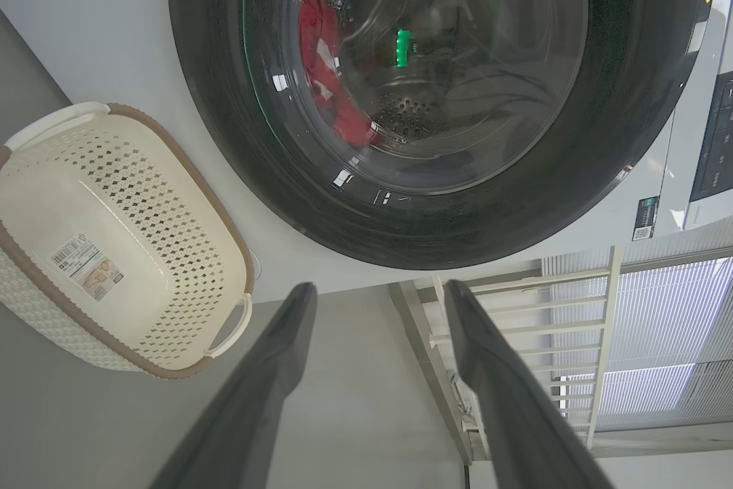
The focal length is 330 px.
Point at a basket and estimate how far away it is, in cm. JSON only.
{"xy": [94, 235], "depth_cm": 41.4}
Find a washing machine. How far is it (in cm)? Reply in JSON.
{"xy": [420, 136], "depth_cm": 42.3}
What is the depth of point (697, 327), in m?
1.380
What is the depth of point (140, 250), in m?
0.467
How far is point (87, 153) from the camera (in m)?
0.373
